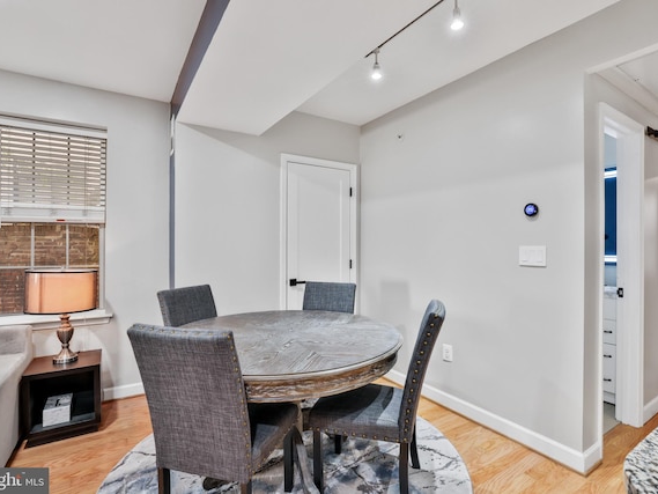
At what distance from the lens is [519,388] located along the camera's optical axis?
2.28m

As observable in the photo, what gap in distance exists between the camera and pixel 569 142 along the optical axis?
2021 millimetres

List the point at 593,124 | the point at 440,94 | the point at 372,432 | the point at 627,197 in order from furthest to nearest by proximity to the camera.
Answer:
the point at 440,94 > the point at 627,197 > the point at 593,124 > the point at 372,432

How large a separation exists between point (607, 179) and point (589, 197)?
2114mm

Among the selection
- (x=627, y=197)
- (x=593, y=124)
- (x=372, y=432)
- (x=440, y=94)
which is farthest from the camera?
(x=440, y=94)

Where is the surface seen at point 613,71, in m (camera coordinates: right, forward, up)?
(1.69, 2.05, 1.05)

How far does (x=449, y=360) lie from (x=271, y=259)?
1762 mm

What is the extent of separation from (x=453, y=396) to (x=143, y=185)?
3063 millimetres

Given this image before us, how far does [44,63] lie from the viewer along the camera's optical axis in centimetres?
251

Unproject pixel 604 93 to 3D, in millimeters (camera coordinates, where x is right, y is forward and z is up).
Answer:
(1677, 2101, 937)

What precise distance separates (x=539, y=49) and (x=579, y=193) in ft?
3.17

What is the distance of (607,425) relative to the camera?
2471 mm

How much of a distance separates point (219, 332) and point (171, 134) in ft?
8.07

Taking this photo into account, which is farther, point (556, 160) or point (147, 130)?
point (147, 130)

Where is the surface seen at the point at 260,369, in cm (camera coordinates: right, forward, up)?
(-27, 141, -49)

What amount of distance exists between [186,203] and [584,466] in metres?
3.20

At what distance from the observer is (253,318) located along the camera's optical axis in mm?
2400

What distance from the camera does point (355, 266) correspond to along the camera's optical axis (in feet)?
12.2

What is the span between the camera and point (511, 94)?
92.1 inches

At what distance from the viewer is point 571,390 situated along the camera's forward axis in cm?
201

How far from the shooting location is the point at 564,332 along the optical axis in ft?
6.72

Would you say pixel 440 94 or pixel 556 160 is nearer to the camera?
pixel 556 160

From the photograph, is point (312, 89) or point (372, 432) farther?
point (312, 89)
